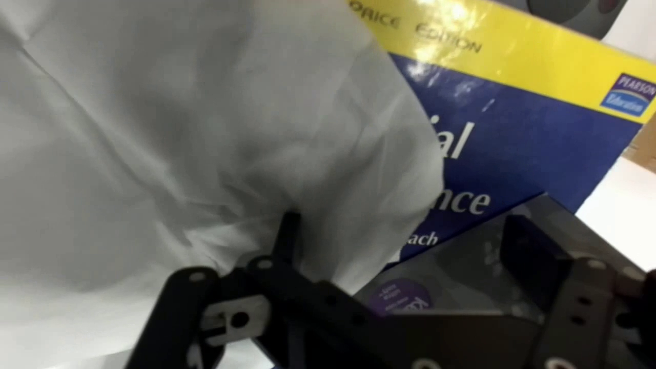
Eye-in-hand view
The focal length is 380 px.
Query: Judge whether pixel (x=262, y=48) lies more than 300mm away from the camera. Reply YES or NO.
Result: NO
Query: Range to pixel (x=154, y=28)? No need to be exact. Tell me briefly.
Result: It's about 122mm away.
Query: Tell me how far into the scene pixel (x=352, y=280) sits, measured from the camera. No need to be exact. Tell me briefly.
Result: 161mm from the camera.
